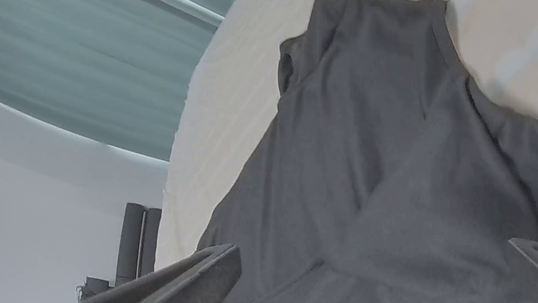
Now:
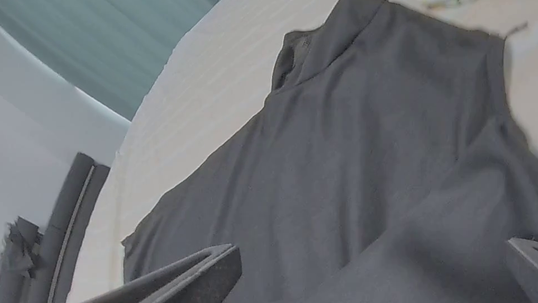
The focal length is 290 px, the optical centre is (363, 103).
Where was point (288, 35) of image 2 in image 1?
[282, 44]
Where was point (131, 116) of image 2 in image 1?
[167, 156]
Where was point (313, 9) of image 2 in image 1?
[300, 14]
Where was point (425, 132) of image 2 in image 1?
[399, 94]
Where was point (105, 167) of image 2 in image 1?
[157, 210]
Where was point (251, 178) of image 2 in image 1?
[281, 170]
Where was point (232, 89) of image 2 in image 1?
[250, 103]
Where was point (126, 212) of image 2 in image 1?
[186, 237]
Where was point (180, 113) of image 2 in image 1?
[211, 138]
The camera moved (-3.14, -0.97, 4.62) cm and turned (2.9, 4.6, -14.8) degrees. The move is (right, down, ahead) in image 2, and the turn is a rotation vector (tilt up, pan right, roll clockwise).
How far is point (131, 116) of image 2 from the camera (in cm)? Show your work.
Same point in image 1: (167, 156)
Lens distortion: too large to triangulate
Estimated depth: about 206.0 cm
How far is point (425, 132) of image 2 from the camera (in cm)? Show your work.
Same point in image 1: (399, 94)
Lens distortion: small
With the camera's turn undone = (399, 94) rotated by (-2.9, -4.6, 14.8) degrees = (375, 115)
Disparity in x = 375 - 425 = -50 px
Pixels from centre = 375 - 363 = 12 px
Depth = (focal length * move right - pixels from centre * move ahead) / disparity = (290 * (-3.14) - 12 * 4.62) / (-50) = (-910.6 - 55.44) / (-50) = -966.04 / (-50) = 19.3 cm
